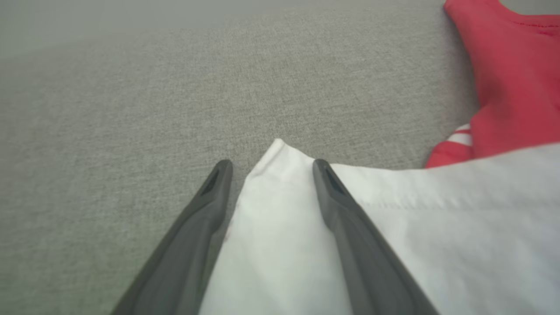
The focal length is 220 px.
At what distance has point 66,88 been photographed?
15.4 centimetres

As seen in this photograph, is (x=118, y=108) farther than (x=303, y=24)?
No

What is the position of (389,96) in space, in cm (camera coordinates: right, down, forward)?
(6.6, -3.3, 12.6)

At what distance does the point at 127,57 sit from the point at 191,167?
0.446 feet

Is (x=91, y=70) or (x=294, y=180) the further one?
(x=91, y=70)

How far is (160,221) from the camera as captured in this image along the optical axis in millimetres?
92

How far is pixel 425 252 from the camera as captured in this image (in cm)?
7.5

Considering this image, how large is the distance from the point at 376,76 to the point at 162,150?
5.35 inches

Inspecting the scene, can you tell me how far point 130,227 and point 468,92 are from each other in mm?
196

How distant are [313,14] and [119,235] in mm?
223

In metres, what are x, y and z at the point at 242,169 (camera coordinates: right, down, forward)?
(-0.018, 0.008, 0.104)

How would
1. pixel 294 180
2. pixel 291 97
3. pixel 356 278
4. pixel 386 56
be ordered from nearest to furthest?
pixel 356 278 < pixel 294 180 < pixel 291 97 < pixel 386 56

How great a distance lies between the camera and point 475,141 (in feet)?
0.320

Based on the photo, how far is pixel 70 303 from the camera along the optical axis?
7.6 cm

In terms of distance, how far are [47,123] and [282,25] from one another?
190 millimetres

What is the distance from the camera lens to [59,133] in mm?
125

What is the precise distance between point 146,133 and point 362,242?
0.398 ft

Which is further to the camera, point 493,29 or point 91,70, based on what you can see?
point 91,70

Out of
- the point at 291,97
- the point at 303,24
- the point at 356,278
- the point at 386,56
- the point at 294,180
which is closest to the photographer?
the point at 356,278

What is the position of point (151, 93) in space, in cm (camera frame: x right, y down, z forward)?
(-8.5, -3.9, 14.1)

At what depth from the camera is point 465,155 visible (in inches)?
3.79

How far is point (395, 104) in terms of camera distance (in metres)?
0.122

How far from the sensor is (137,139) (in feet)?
0.387
